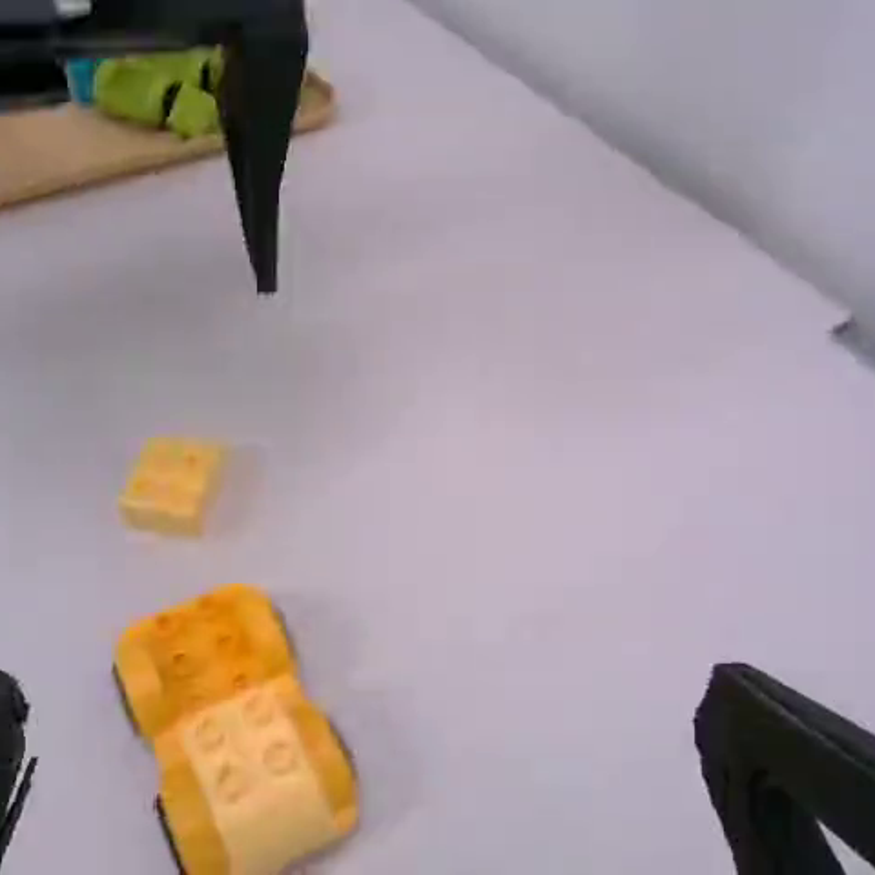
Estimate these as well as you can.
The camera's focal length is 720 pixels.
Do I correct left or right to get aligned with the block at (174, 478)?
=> left
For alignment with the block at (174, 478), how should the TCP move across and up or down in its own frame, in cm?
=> left 8.0, then down 7.1
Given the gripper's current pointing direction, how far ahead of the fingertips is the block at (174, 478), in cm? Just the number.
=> 19.5
